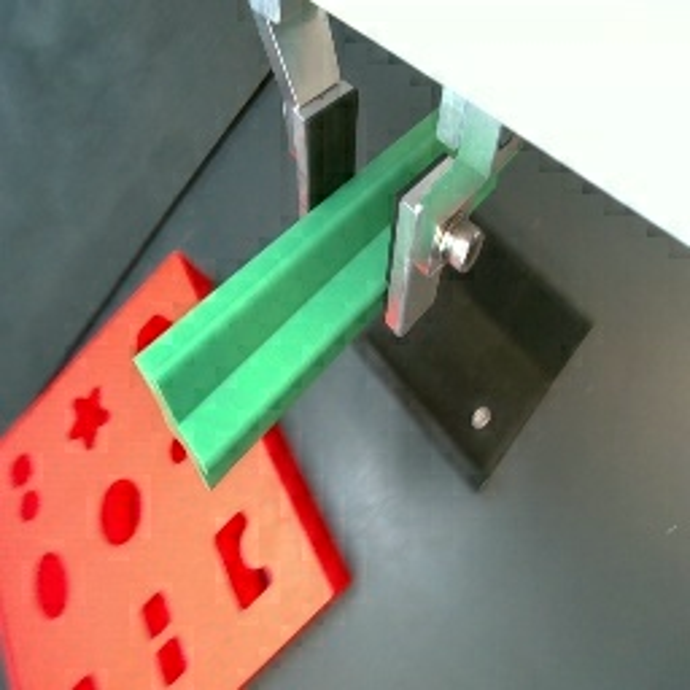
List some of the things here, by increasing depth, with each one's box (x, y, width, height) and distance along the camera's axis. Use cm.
1. red shape sorting board: [0, 253, 348, 437], 29.6 cm
2. black metal plate: [361, 234, 229, 251], 29.7 cm

